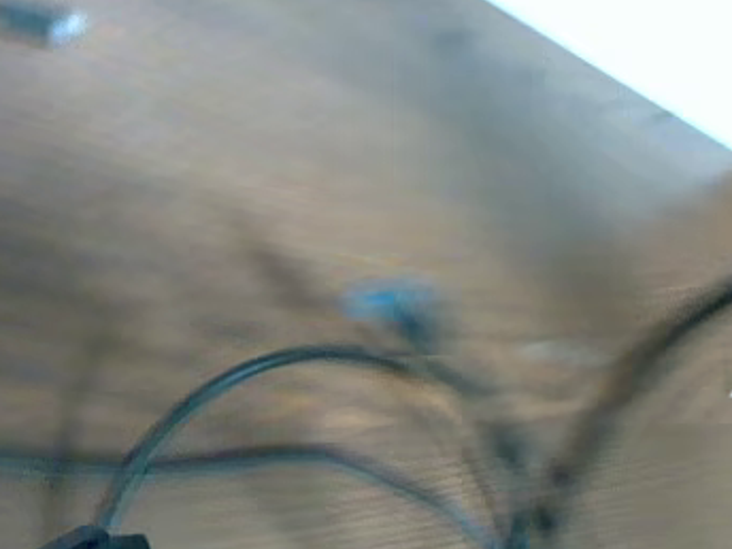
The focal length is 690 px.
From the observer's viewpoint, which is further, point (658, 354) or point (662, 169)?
point (662, 169)

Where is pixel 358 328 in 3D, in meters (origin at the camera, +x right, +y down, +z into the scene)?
(-0.002, 0.025, 0.318)

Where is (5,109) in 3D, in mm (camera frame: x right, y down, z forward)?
(-124, -57, 263)

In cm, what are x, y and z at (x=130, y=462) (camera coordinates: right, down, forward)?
(-7.6, 6.2, 23.8)

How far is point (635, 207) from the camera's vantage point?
54.3cm

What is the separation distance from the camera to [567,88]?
0.55 meters

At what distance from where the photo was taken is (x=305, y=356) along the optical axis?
0.968ft

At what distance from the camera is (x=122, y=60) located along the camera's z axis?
301mm

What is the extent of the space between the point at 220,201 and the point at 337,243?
5.8 centimetres

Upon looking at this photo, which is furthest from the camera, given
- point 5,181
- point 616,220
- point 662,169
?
point 662,169

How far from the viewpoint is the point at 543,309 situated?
0.41 meters

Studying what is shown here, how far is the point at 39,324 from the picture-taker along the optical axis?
0.24 m

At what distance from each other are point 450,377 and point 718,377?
0.30 m

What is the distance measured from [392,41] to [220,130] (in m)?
0.15

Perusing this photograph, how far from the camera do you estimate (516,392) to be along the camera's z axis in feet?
1.20

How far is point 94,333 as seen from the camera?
0.818ft

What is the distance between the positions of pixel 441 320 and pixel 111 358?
162mm

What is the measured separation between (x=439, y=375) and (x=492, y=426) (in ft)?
0.13

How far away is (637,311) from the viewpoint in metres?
0.48

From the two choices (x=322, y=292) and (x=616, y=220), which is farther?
(x=616, y=220)

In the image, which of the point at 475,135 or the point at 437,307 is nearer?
the point at 437,307

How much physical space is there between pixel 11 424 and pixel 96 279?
0.06 meters

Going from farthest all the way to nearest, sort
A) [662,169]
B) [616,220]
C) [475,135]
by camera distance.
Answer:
[662,169], [616,220], [475,135]
